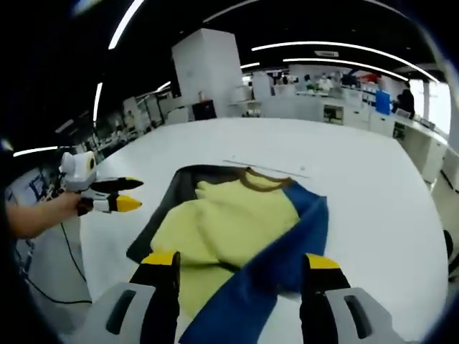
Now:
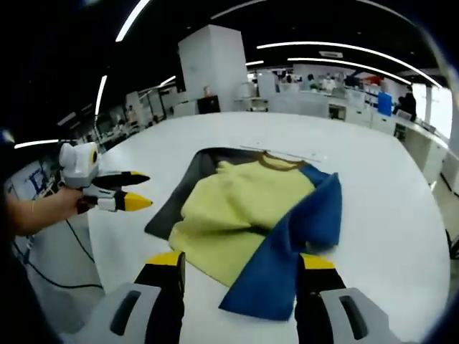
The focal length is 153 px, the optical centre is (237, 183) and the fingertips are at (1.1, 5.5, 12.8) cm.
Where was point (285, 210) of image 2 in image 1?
[259, 246]
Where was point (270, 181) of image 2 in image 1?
[249, 206]
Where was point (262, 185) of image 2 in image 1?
[239, 212]
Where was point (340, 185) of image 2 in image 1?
[327, 214]
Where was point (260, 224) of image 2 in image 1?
[229, 261]
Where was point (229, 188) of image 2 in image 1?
[200, 218]
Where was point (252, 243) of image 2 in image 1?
[219, 279]
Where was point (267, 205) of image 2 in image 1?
[239, 239]
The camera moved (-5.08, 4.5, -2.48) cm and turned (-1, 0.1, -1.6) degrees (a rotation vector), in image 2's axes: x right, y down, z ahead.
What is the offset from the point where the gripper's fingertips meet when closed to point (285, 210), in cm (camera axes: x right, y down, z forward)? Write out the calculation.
In image 1: (259, 246)
Lens distortion: too large to triangulate
Depth ≈ 24.5 cm
Right of the camera ≈ 8.2 cm
Down from the camera ≈ 4.5 cm
Offset = (right, down, depth) - fingertips = (8.2, 4.5, 24.5) - (1.1, 5.5, 12.8) = (7.1, -1.0, 11.7) cm
Between the fingers? no
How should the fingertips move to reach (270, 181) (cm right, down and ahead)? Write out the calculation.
In image 1: (249, 206)
Lens distortion: small
Without the rotation = (249, 206) rotated by (1, -0.1, 1.6) degrees = (248, 204)
Parallax in y = 204 - 181 = 23 px
Pixels from centre = 204 - 183 = 21 px
Depth = (focal length × move down - pixels from centre × move ahead) / parallax = (153 × 4.5 - 21 × (-2.48)) / 23 = (688.5 - (-52.08)) / 23 = 740.58 / 23 = 32.2 cm
Right of the camera = (x - centre x) × depth / focal length = (270 - 237) × 32.2 / 153 = 6.9 cm
Down from the camera = (y - centre y) × depth / focal length = (181 - 183) × 32.2 / 153 = -0.4 cm
Offset = (right, down, depth) - fingertips = (6.9, -0.4, 32.2) - (1.1, 5.5, 12.8) = (5.8, -5.9, 19.4) cm
Between the fingers? no
